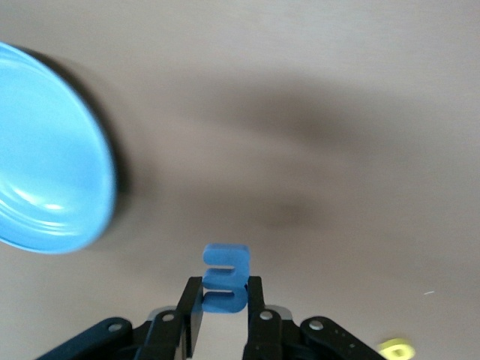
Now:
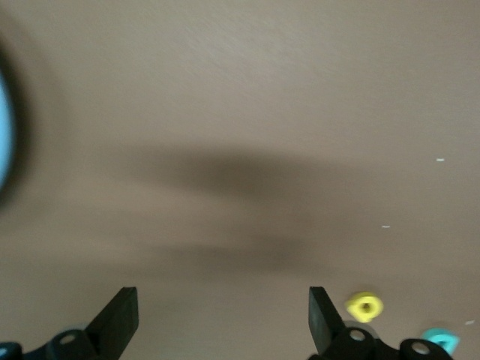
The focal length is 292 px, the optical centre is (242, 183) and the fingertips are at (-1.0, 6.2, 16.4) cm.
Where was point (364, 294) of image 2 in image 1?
[398, 341]
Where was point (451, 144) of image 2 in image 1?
out of view
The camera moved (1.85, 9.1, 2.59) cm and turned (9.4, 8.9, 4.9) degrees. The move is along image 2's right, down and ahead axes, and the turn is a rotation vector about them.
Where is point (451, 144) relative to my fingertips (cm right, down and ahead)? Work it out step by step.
Match in image 1: out of view, so can't triangulate
Depth by eye: about 22.9 cm
Right of the camera: about 16.6 cm
Down from the camera: about -3.1 cm
Offset = (right, down, depth) - fingertips = (16.6, -3.1, 22.9) - (-1.0, 6.2, 16.4) = (17.6, -9.3, 6.5) cm
Between the fingers? no
